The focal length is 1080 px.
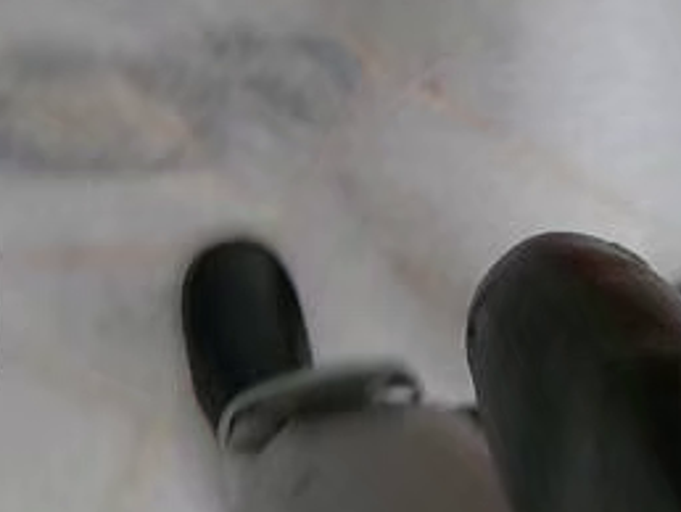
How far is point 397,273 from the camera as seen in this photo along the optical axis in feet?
2.133

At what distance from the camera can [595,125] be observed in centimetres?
67.2

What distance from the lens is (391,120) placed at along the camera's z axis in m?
0.643

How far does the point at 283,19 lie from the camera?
0.626 metres

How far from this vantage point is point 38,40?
59.6 cm

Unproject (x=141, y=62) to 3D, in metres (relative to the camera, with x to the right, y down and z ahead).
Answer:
(-0.116, -0.114, 0.609)

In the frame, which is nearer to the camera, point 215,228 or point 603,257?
point 603,257

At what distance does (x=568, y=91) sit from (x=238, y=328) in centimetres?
24.6

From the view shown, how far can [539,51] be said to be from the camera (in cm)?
66.1

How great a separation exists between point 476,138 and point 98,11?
0.236m

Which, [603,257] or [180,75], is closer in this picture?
[603,257]

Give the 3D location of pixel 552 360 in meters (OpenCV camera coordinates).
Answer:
(0.017, 0.009, 0.092)

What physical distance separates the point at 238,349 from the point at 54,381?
112 millimetres

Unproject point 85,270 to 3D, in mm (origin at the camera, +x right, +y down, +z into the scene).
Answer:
(-149, 8, 610)

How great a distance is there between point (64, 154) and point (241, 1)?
137mm

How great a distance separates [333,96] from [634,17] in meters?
0.189

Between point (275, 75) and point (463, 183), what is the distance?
0.130 m

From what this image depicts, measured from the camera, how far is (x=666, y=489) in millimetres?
74

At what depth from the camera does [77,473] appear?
61.7 centimetres

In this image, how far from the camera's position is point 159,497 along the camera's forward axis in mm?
629
